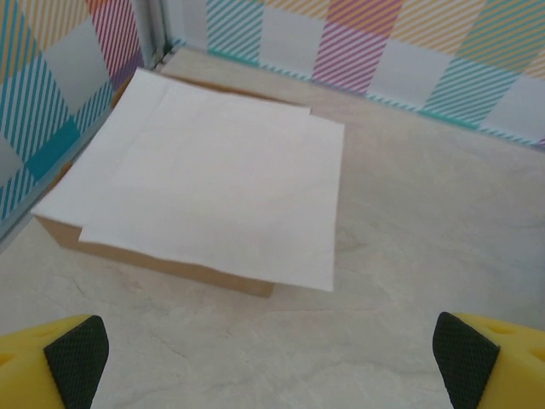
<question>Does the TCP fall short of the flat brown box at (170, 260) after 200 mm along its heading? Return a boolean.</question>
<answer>false</answer>
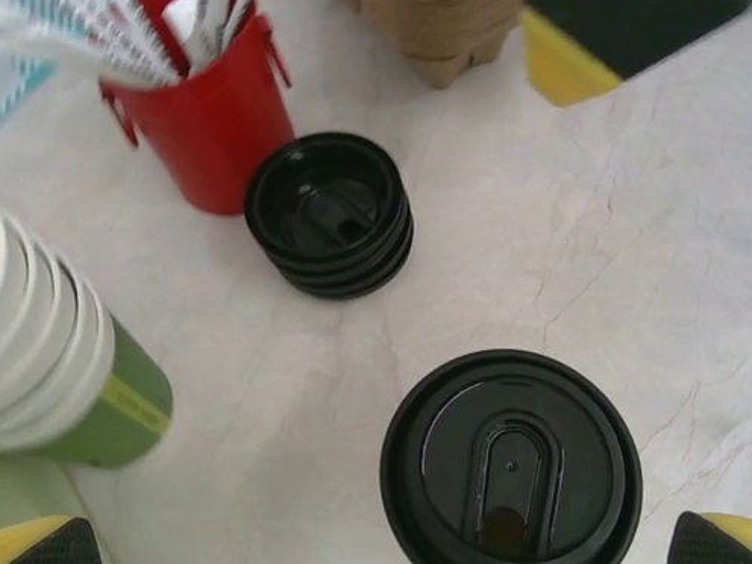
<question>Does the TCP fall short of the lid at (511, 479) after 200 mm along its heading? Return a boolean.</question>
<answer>false</answer>
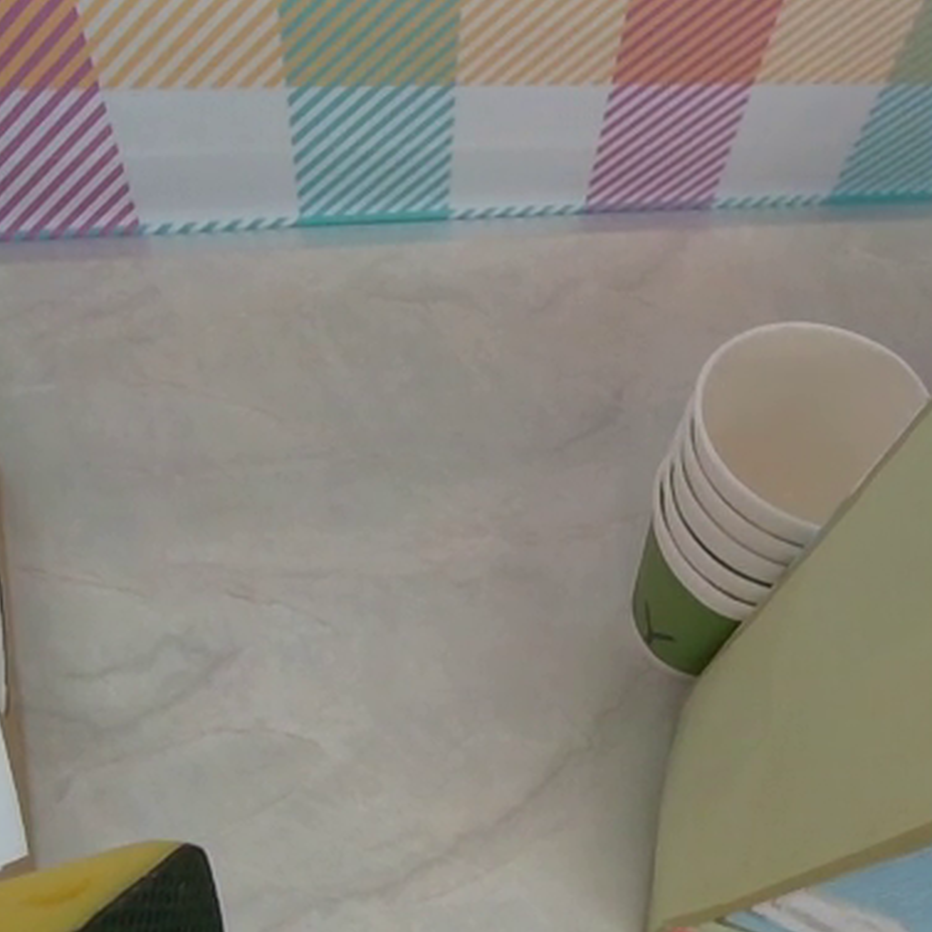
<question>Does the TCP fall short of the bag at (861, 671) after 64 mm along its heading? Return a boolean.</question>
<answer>true</answer>
